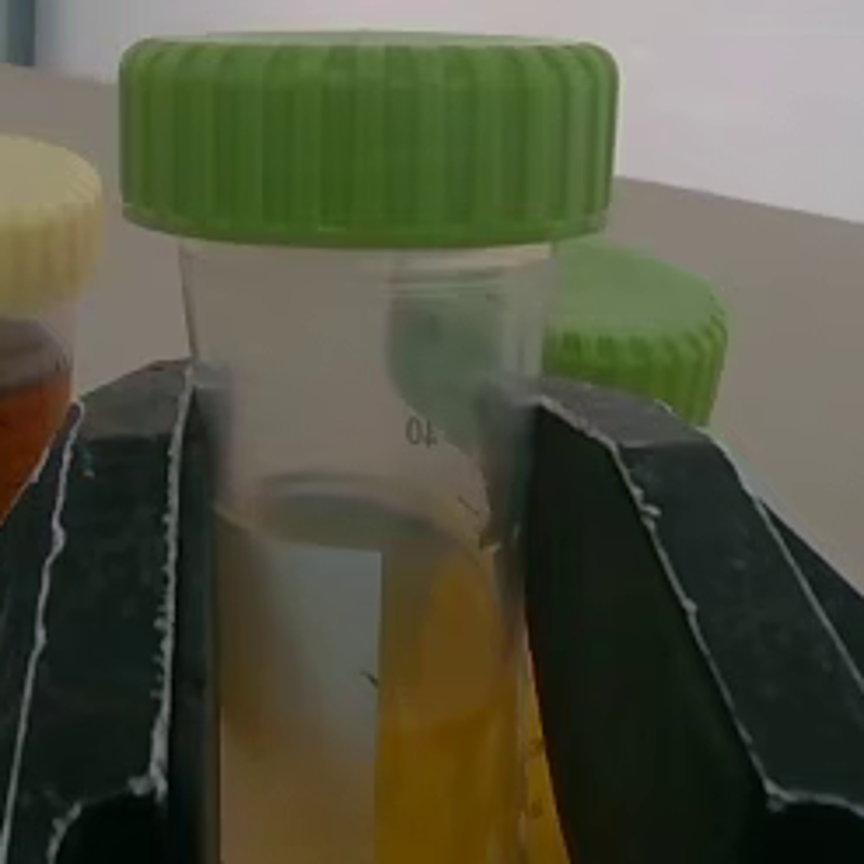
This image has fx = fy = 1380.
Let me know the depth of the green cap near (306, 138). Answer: The green cap near (306, 138) sits about 7.8 centimetres away.
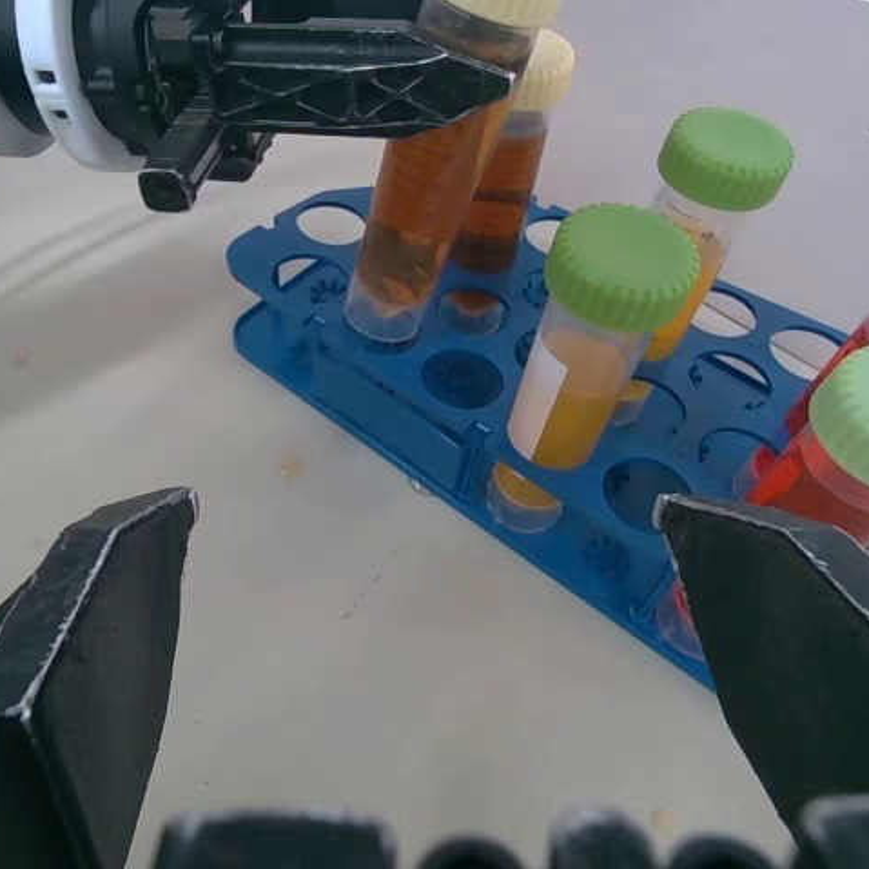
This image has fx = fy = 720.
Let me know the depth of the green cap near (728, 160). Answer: The green cap near (728, 160) sits about 19.3 centimetres away.
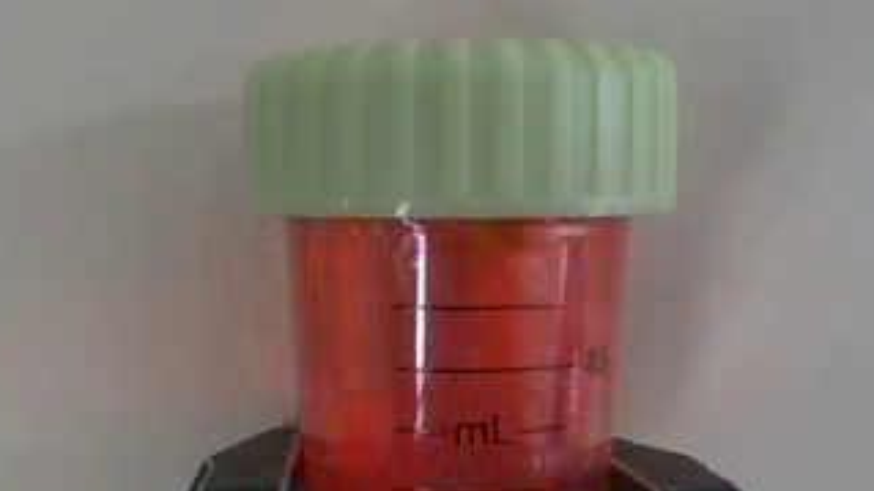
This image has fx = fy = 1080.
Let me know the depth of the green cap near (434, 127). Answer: The green cap near (434, 127) sits about 7.7 centimetres away.
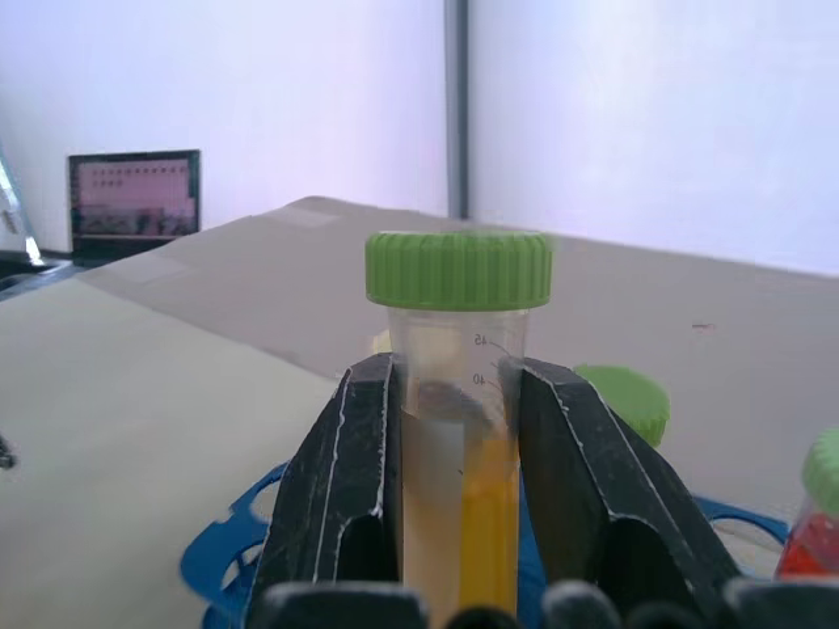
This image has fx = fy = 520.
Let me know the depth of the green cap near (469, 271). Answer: The green cap near (469, 271) sits about 8.0 centimetres away.
